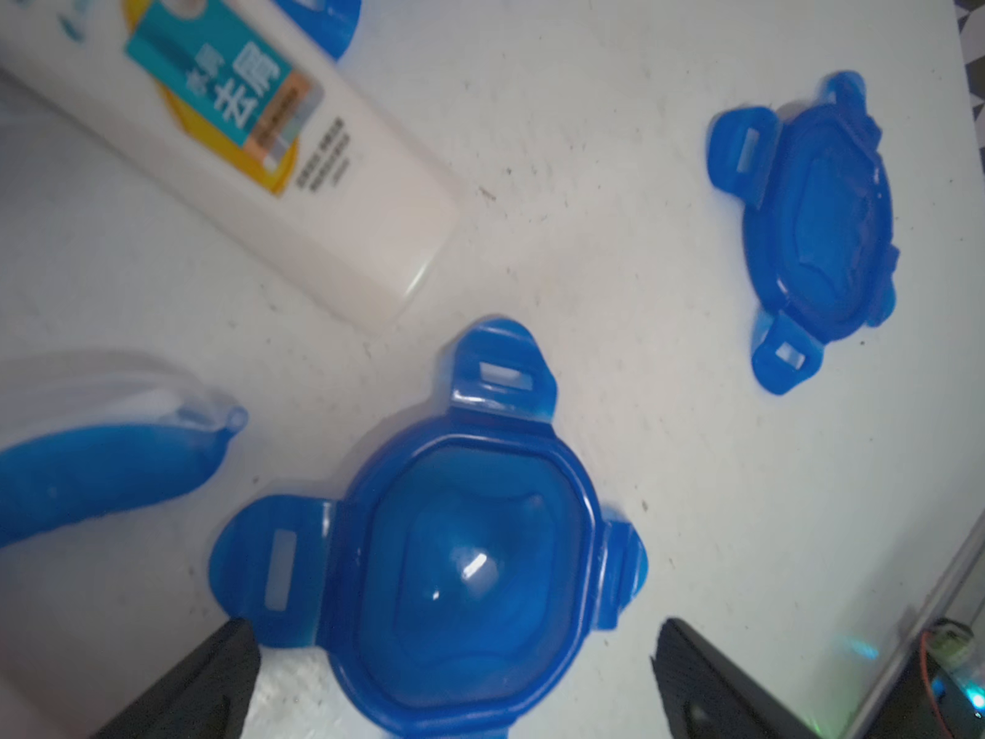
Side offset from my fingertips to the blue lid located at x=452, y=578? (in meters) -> 0.005 to the right
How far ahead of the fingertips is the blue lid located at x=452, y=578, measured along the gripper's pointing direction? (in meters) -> 0.018
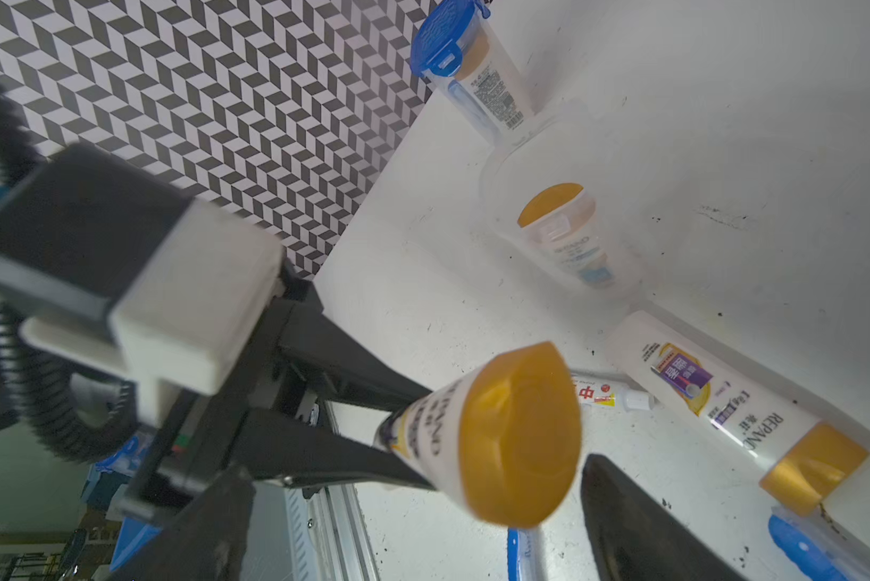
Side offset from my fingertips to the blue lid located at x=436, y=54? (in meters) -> 0.037 to the right
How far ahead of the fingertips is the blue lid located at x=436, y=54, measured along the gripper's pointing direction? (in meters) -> 0.344
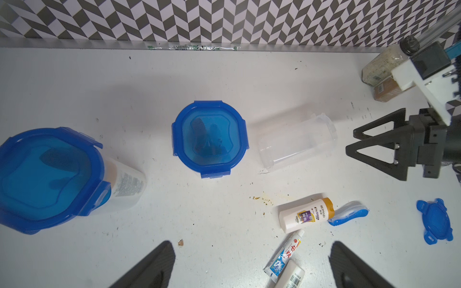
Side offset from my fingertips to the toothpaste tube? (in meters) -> 0.065 to the right
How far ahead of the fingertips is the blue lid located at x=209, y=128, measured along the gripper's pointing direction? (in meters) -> 0.127
